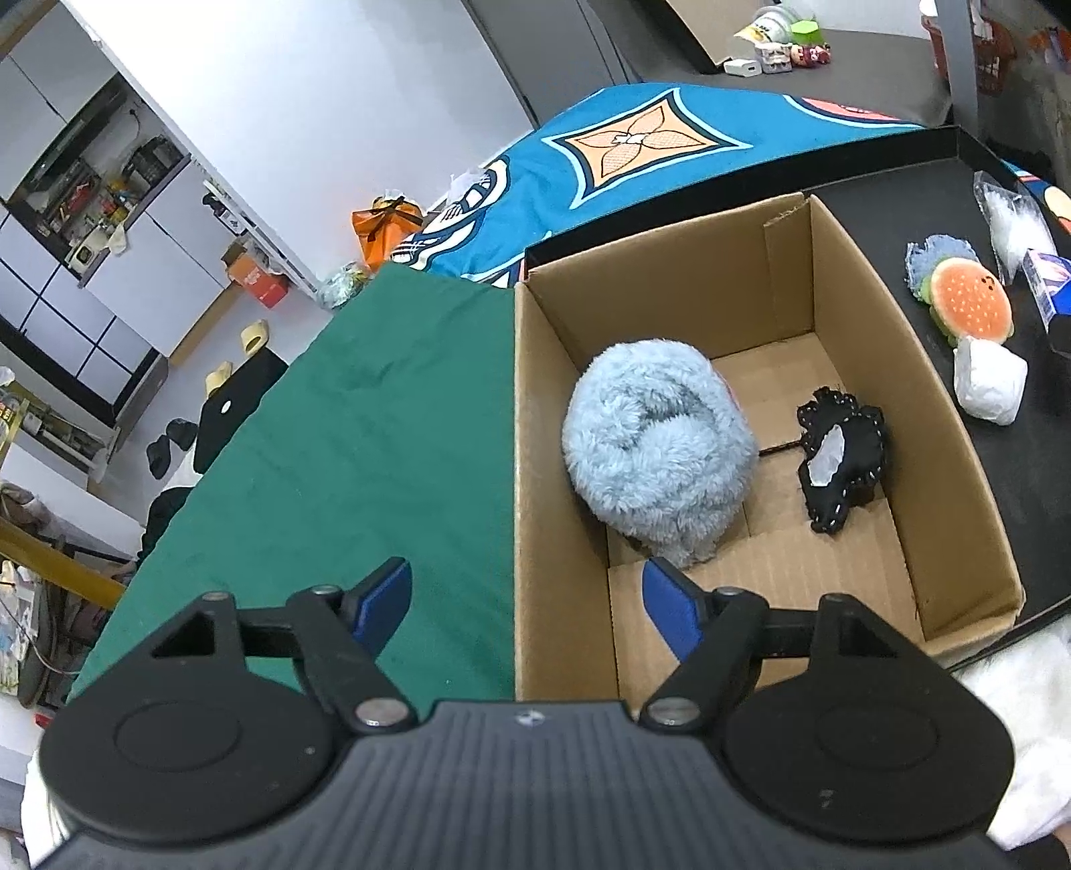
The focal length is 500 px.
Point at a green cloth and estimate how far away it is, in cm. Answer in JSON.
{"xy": [377, 451], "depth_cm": 38.7}
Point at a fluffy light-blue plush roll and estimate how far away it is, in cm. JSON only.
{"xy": [660, 448], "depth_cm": 18.7}
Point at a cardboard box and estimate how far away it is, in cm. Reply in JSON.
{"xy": [768, 285], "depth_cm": 22.9}
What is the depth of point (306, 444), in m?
0.439
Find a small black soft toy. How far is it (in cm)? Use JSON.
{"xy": [842, 442], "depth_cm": 18.6}
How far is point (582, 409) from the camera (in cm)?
20.5
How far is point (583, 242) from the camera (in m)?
0.373
